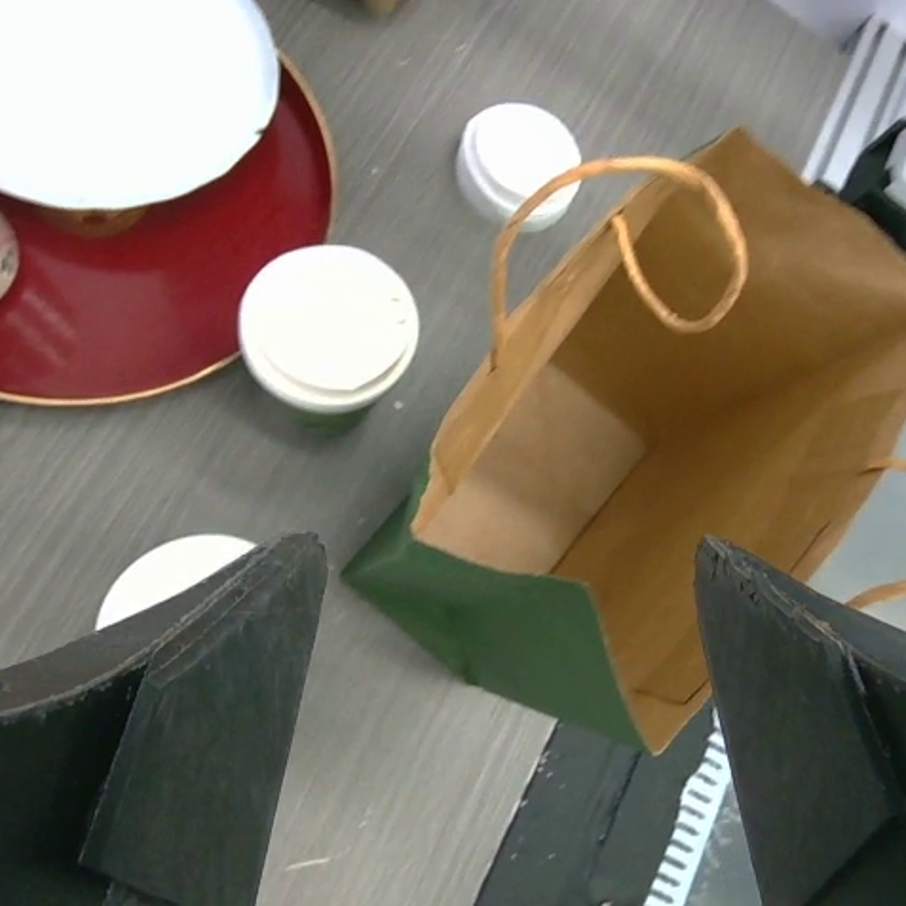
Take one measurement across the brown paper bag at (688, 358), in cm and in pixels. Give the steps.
Actual size ~ 24.4 cm
Opposite edges: (528, 703), (779, 164)
Size in the image = sqrt((779 - 528)**2 + (703 - 164)**2) = 595 px
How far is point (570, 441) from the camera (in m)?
0.524
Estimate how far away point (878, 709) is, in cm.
7.4
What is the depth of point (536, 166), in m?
0.532
